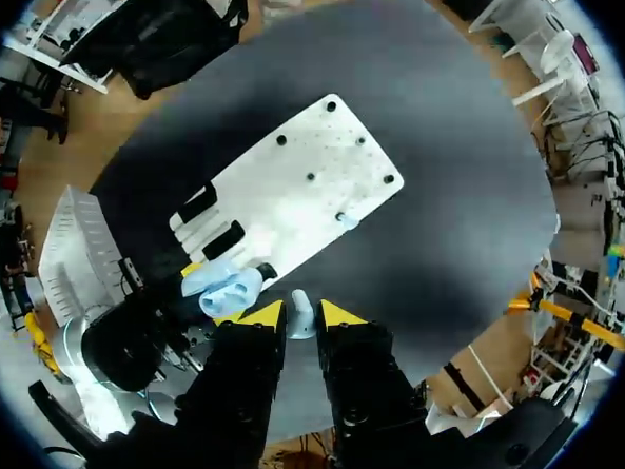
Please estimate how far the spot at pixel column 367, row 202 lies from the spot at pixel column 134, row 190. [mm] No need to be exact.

364

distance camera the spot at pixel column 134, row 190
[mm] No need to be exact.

276

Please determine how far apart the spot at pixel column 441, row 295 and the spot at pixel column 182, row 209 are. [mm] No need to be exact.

391

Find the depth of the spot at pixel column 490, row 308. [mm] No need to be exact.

307

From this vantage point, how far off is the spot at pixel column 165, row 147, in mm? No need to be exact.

271

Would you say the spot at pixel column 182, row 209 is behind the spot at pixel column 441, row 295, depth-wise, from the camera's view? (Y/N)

N

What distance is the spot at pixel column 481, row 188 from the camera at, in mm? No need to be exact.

283

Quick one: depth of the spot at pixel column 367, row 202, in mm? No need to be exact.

276

